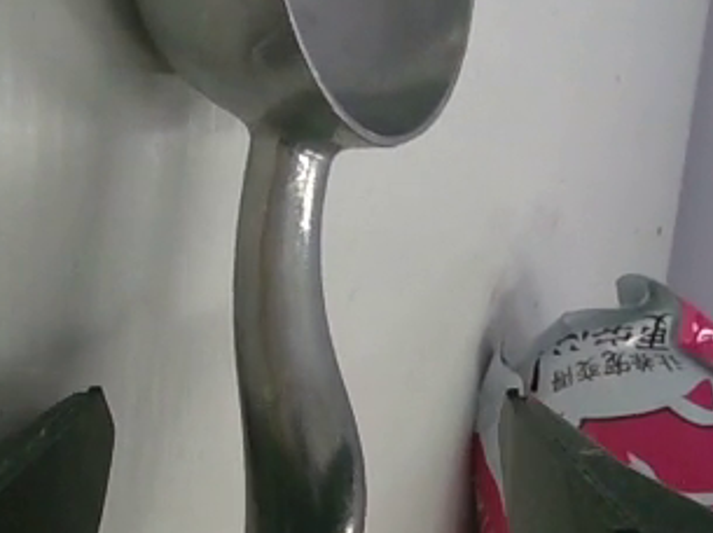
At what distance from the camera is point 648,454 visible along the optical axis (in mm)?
322

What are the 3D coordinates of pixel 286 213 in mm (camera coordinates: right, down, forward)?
(-11, -8, 149)

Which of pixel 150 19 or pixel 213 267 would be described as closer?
pixel 150 19

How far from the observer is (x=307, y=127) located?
144mm

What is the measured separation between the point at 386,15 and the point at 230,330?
72 mm

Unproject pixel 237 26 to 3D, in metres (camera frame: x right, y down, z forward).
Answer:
(-0.017, -0.034, 0.132)

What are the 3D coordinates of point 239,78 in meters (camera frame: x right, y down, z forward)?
(-0.018, -0.028, 0.139)

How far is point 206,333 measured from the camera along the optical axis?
18.7 centimetres

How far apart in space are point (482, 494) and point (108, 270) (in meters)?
0.24

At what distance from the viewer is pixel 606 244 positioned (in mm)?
526

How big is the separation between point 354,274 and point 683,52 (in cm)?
49.8

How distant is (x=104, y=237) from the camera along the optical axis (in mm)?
156

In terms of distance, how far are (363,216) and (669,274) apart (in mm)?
641

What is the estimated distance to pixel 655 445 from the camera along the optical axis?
322 mm

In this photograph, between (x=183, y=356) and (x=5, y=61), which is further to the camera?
(x=183, y=356)

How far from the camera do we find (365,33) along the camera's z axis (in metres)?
0.18

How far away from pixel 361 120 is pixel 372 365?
0.12 m

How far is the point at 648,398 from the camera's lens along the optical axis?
0.33 meters

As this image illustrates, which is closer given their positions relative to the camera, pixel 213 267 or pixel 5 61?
pixel 5 61

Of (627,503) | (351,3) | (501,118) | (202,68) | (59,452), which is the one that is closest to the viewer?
(627,503)

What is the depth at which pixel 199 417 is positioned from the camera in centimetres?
18.9

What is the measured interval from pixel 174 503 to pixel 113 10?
0.318ft

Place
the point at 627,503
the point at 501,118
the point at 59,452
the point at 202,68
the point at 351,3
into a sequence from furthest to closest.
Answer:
the point at 501,118 > the point at 351,3 > the point at 202,68 > the point at 59,452 > the point at 627,503
